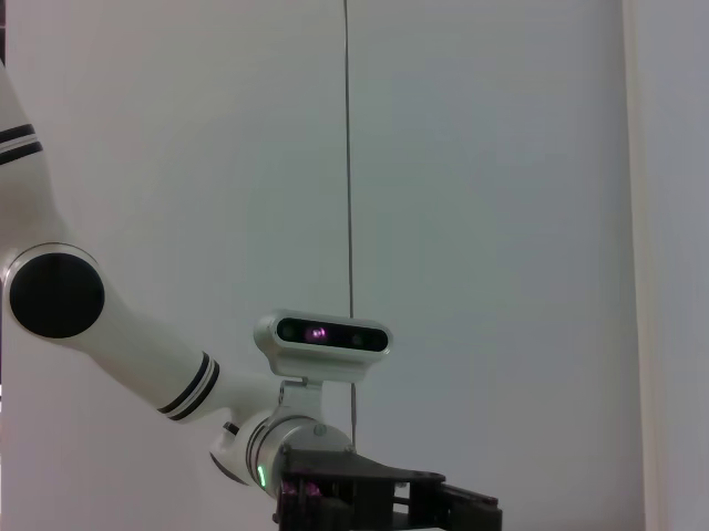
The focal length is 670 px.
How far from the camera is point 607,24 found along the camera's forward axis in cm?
80.2

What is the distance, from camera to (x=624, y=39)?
793mm

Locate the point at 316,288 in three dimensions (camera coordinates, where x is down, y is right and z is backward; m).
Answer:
(0.023, -0.050, -0.737)

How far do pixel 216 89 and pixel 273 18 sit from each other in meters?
0.101

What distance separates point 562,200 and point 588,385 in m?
0.217

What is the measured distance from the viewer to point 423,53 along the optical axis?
767mm

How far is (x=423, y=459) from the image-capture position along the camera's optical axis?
744 mm

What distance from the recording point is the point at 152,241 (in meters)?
0.715

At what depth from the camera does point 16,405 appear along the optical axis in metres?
0.678

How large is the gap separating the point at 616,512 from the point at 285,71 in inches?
24.79

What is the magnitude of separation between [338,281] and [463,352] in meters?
0.163

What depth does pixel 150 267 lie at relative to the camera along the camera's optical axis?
0.713 metres

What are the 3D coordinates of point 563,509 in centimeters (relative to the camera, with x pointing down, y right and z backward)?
(27.7, 22.9, -77.1)

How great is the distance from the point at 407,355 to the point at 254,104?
0.325m

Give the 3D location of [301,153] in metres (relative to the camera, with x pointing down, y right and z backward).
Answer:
(-0.126, -0.067, -0.742)

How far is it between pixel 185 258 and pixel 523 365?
0.396m

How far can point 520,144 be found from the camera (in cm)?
78.0

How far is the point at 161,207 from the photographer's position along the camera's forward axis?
0.719m
